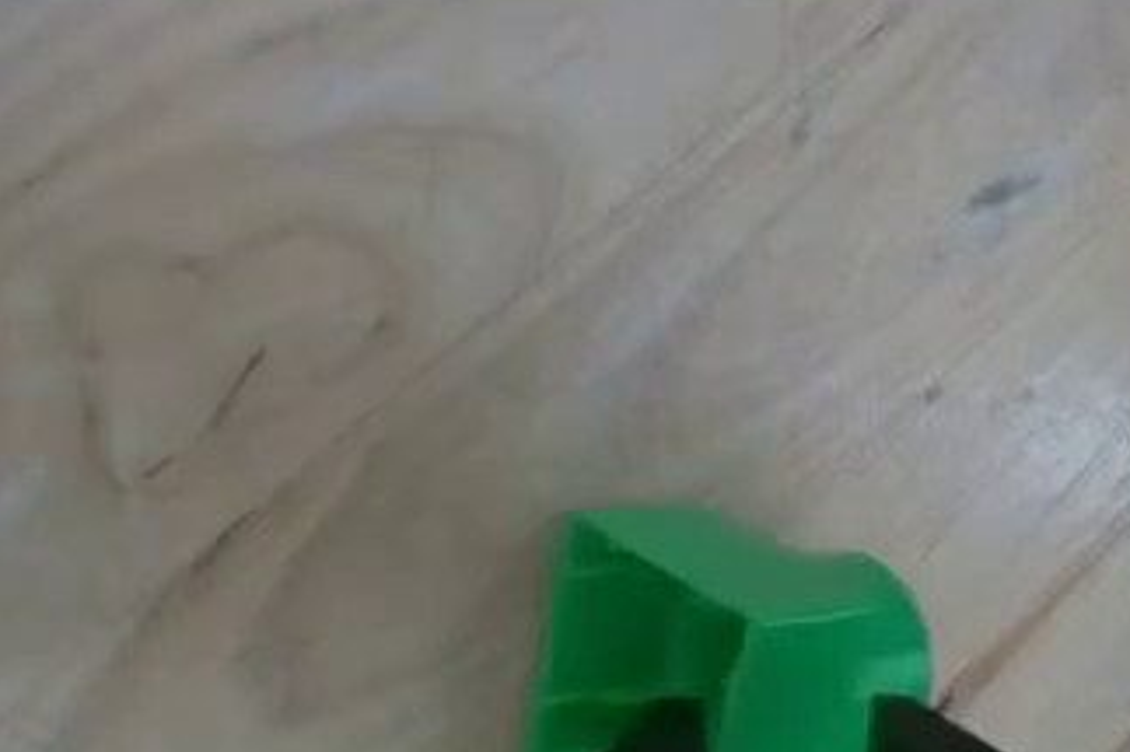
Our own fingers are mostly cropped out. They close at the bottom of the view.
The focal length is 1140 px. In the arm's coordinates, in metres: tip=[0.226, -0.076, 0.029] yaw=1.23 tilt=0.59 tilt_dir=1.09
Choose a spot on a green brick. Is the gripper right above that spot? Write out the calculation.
Green brick: pixel (718, 683)
Spot straight below the gripper: (777, 733)
Error right in the picture: about -0.007 m
Error up in the picture: about 0.009 m
Picture right, in the arm's axes = (cos(yaw), sin(yaw)) = (cos(1.23), sin(1.23)) = (0.334, 0.942)
Picture up, in the arm's axes = (-sin(yaw), cos(yaw)) = (-0.942, 0.334)
Move = error right * picture right + error up * picture up = -0.007 * (0.334, 0.942) + 0.009 * (-0.942, 0.334) = (-0.011, -0.004) m
Target = tip + move = (0.226, -0.076) + (-0.011, -0.004) = (0.215, -0.080) m
Distance to move = sqrt((-0.011)^2 + (-0.004)^2) = 0.012 m
Lined up (within 0.02 m)? 0.012 < 0.02, so yes
